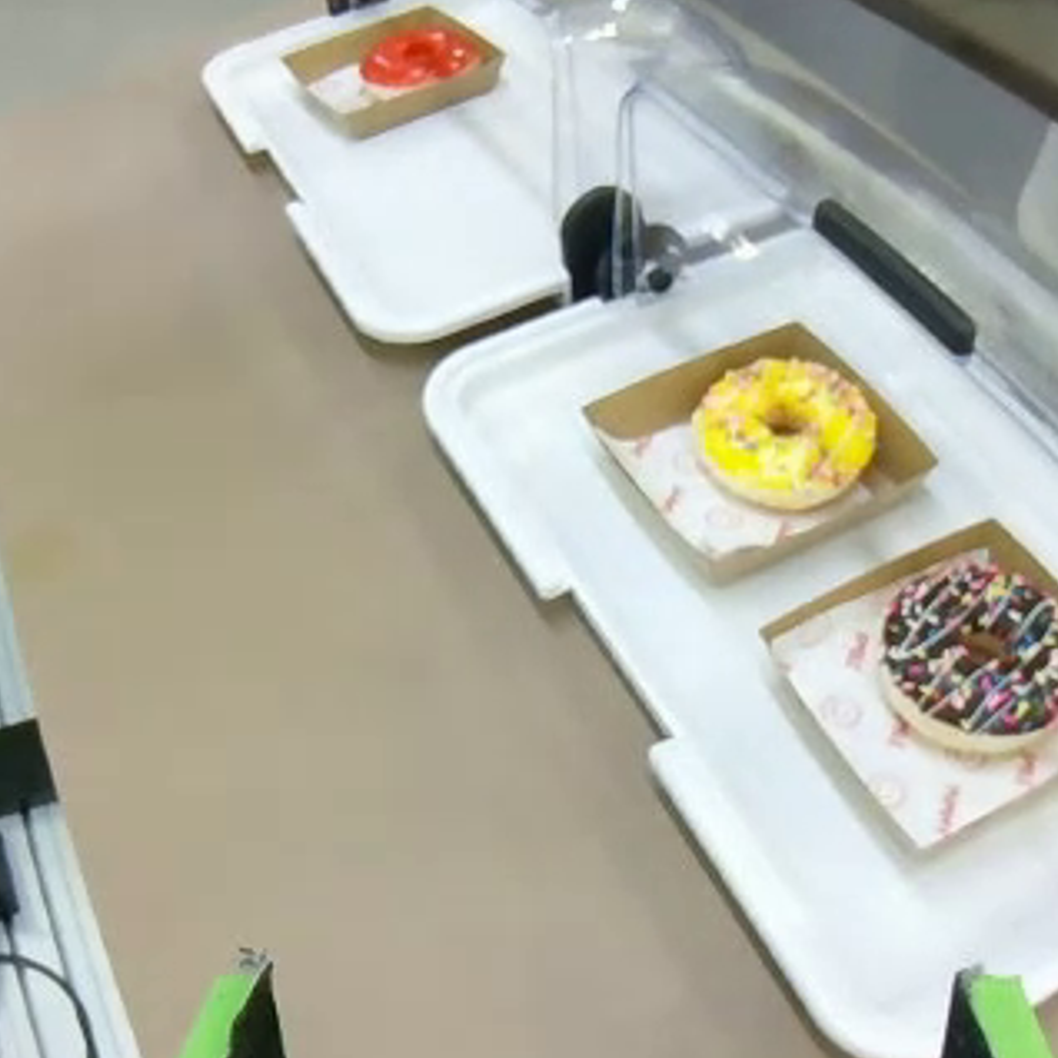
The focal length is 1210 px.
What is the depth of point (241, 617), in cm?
61.3
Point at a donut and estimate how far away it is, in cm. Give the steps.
Pixel: (786, 430)
Edges: (697, 435), (876, 435)
Span in pixels = 876 - 697 = 179 px
Real span ≈ 9.3 cm
Depth = focal length · real span / span in pixels = 1210 · 9.3 / 179 = 62.9 cm
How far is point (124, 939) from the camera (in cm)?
51.7
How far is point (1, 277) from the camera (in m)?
0.808
